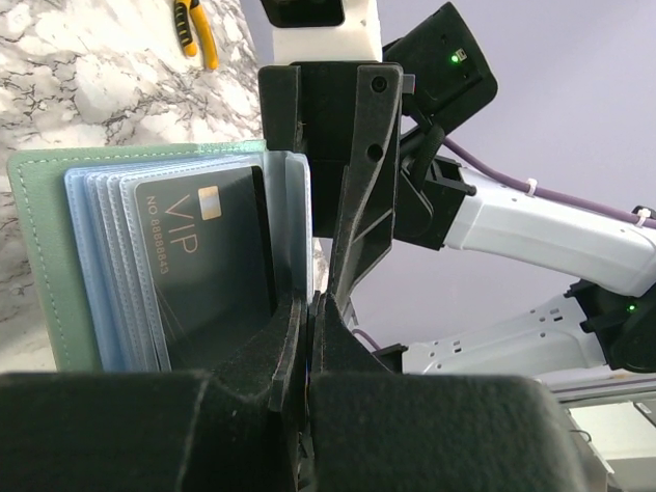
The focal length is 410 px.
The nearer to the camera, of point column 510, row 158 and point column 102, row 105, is point column 102, row 105.
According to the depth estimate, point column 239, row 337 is 156 mm from the camera.
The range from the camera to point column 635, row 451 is 2238 mm.
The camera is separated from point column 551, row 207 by 327 mm.
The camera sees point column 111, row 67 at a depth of 334 mm.
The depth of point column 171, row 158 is 138 mm.
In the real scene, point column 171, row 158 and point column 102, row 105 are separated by 228 mm, point to point.
